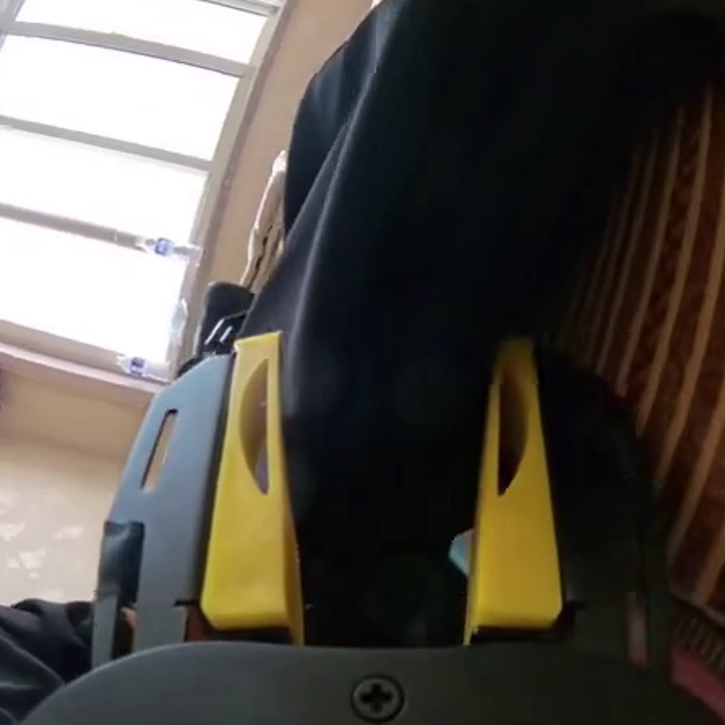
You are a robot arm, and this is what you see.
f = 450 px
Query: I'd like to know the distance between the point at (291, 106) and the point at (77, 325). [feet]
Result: 4.0
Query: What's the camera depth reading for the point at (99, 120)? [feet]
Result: 5.1
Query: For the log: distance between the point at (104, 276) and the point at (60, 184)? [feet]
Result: 1.5
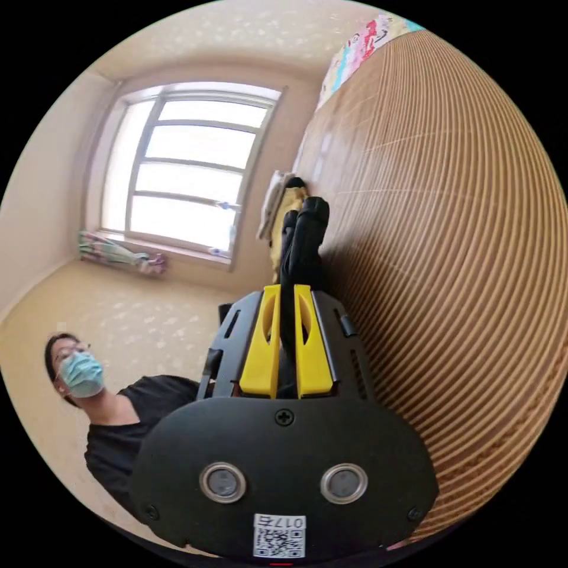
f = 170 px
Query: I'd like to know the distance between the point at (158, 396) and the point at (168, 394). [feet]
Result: 0.1
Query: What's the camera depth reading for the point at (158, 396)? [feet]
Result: 1.1
